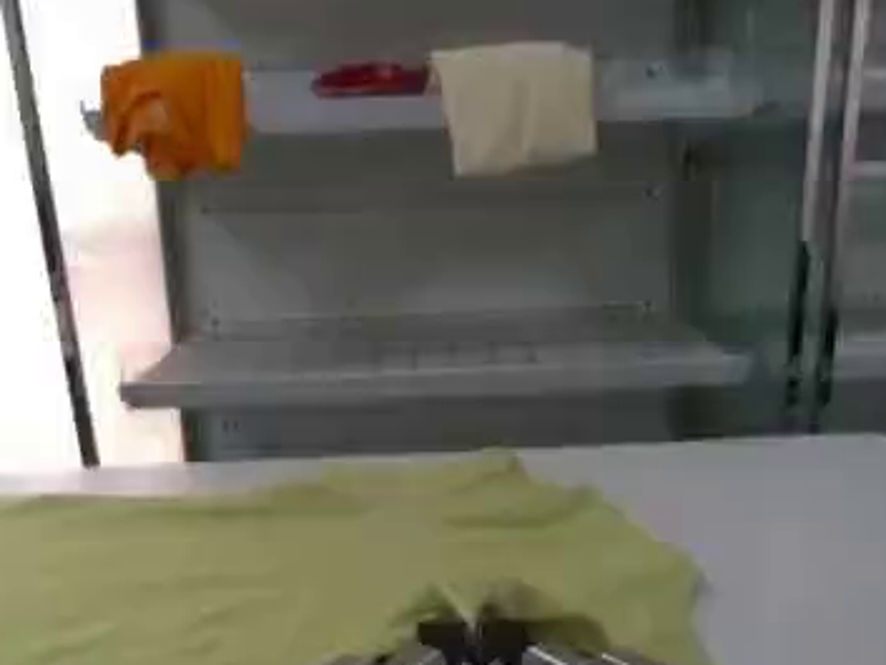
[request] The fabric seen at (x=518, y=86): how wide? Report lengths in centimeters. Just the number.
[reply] 19.0
